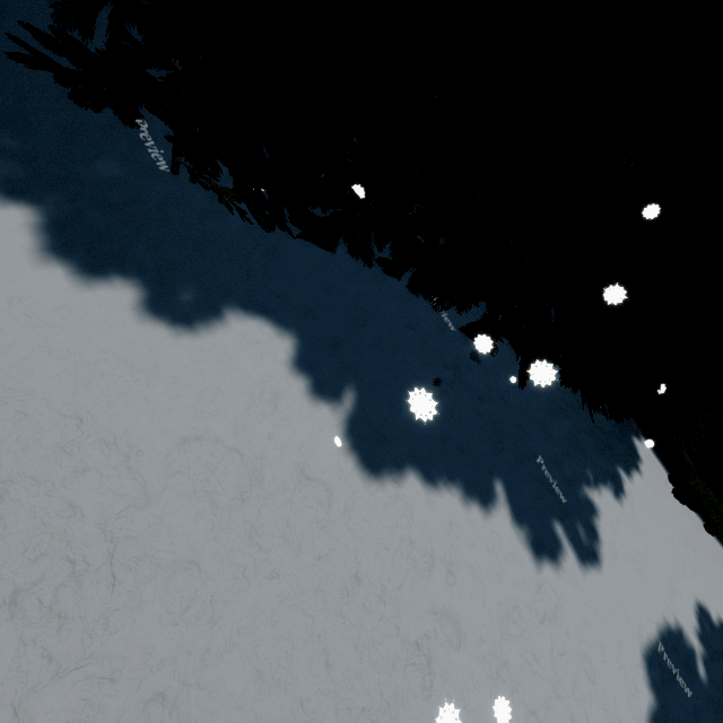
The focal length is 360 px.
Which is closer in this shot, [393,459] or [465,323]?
[393,459]

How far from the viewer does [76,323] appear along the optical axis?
7.90ft

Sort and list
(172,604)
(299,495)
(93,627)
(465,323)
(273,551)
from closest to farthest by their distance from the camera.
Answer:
(93,627) → (172,604) → (273,551) → (299,495) → (465,323)

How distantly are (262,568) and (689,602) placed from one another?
20.7ft

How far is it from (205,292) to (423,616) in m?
3.16

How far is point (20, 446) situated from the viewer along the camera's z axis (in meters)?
2.00

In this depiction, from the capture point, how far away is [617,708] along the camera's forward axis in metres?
3.56

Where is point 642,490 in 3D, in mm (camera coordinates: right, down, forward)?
(4496, 2071, 5789)

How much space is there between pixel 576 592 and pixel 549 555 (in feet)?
1.61

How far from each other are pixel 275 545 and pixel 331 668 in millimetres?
850

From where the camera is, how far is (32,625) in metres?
1.75

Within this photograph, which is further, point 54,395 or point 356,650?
point 356,650

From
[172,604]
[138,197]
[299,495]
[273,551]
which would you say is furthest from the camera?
[138,197]

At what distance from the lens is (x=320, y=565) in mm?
2596

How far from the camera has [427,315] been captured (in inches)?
182

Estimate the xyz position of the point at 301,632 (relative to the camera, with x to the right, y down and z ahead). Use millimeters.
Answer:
(-396, 1772, 2367)

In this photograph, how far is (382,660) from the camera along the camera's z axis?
2.55 m

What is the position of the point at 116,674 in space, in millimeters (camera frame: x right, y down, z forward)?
(-1239, 1588, 1831)

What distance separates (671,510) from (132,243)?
845cm

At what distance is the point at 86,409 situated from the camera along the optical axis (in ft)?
7.35

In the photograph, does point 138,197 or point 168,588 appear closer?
point 168,588

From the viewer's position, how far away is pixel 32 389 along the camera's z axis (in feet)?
7.00

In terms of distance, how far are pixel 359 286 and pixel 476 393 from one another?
1.95 metres
